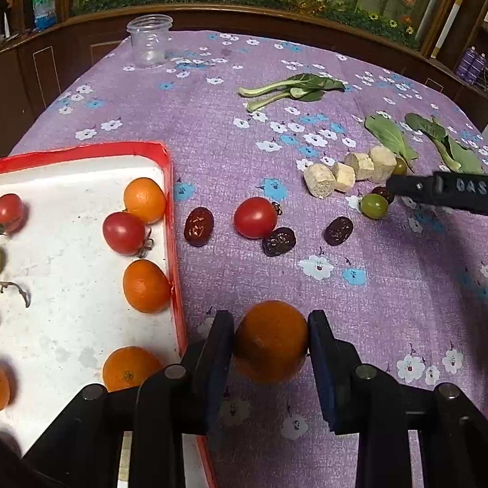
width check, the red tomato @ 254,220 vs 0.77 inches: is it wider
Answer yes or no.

yes

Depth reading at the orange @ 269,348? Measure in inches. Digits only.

4.1

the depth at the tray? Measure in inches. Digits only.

5.4

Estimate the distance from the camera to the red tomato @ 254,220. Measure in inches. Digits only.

8.2

